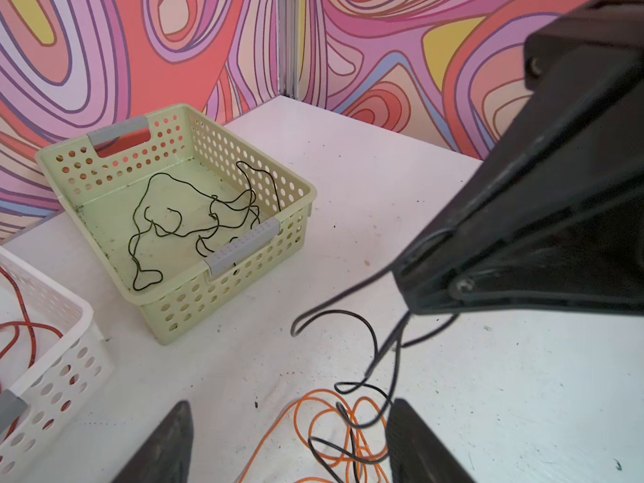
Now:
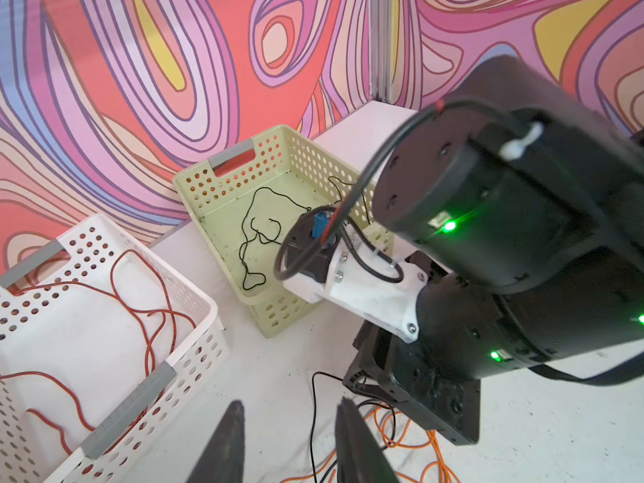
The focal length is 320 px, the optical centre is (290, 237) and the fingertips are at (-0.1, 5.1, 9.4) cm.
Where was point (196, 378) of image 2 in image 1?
[64, 407]
